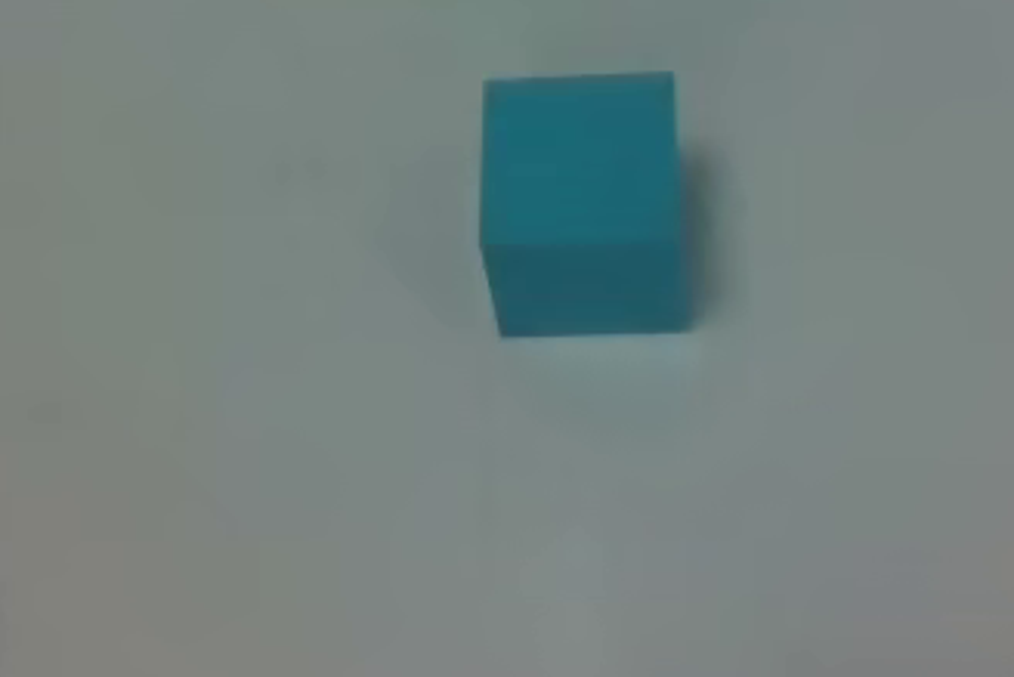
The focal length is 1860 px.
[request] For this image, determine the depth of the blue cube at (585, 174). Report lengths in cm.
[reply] 35.3 cm
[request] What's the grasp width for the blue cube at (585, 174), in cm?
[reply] 3.8 cm
